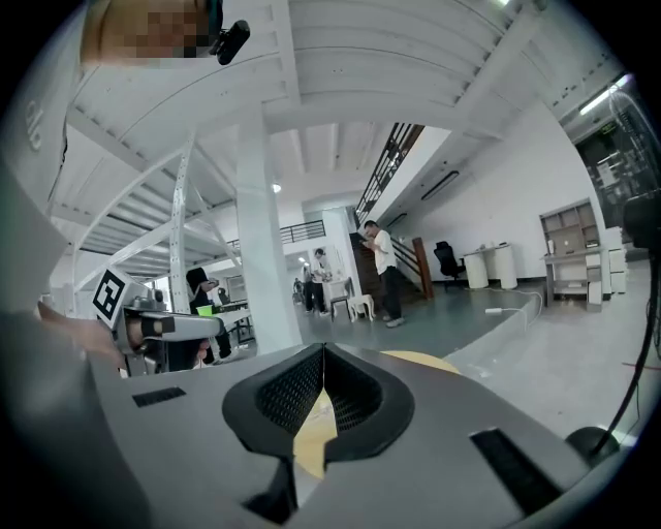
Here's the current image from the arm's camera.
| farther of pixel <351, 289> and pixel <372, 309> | Pixel <351, 289>. |
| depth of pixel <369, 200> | 5.26 m. |
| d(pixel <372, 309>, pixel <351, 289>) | 0.64 m. |
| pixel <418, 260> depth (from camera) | 2.95 m. |
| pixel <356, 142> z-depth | 5.19 m. |
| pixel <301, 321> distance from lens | 3.37 m. |
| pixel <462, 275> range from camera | 3.02 m. |
